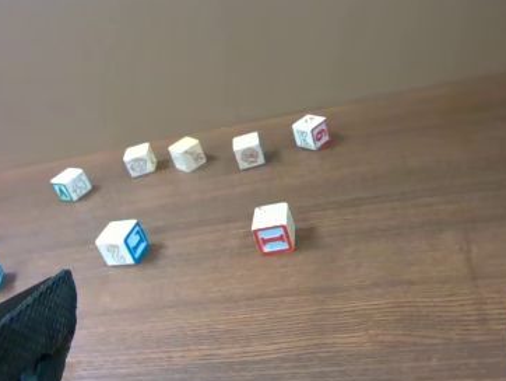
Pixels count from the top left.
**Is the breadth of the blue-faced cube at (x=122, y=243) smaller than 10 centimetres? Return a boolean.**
True

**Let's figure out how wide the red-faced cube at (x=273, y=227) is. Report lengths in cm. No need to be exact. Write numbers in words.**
Three centimetres.

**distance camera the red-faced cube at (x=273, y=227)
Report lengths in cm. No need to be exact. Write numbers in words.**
Thirty-eight centimetres.

